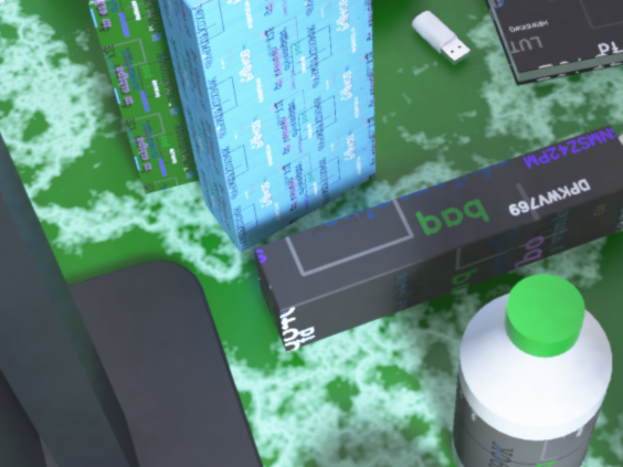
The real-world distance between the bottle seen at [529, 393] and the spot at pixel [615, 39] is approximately 29cm.
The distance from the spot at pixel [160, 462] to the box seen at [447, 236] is 17cm.
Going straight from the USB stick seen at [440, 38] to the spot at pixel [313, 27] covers 18cm.
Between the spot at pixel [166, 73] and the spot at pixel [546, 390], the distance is 24cm.
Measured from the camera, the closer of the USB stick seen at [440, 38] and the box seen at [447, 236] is the box.
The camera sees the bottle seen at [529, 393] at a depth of 51cm.
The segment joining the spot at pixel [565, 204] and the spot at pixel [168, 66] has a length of 20cm.
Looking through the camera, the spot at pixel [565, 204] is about 63cm away.
